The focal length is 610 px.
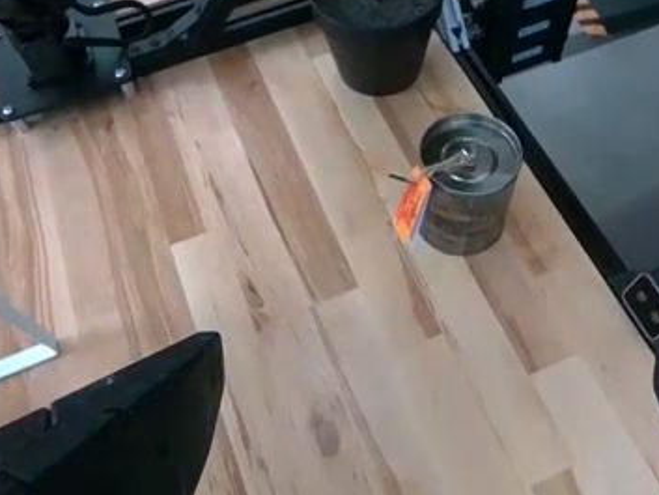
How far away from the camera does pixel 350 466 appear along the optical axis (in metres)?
0.425

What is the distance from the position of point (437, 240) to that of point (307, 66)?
0.248 m

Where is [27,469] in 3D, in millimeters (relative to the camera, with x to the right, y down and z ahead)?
(-31, 23, 64)

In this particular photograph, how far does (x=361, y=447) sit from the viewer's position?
1.409 ft

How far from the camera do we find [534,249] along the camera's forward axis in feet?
1.612

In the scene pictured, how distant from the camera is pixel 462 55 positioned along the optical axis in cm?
60.9

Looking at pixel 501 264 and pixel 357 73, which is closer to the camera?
pixel 501 264

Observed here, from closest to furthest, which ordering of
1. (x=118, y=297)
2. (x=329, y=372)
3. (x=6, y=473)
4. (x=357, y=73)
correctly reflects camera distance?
(x=6, y=473) → (x=329, y=372) → (x=118, y=297) → (x=357, y=73)

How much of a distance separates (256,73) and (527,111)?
128.4 cm

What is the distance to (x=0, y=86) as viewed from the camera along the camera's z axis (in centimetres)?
61.0

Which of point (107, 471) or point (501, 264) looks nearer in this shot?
point (107, 471)

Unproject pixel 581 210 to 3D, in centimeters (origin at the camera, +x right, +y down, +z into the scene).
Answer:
(21.9, -3.2, 50.6)

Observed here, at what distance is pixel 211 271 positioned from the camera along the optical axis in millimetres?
515

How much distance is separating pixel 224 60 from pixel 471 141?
1.004 ft

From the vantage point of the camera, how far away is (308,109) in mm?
594

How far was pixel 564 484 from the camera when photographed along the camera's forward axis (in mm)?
400

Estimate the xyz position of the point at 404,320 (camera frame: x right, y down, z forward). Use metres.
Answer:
(0.060, 0.058, 0.474)

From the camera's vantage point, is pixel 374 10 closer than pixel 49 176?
Yes

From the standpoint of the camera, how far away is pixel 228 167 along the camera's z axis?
56.8 centimetres

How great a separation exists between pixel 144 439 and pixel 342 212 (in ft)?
1.492

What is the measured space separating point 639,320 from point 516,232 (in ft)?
0.398

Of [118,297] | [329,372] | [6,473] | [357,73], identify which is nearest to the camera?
[6,473]

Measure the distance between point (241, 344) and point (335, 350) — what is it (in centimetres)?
7.4
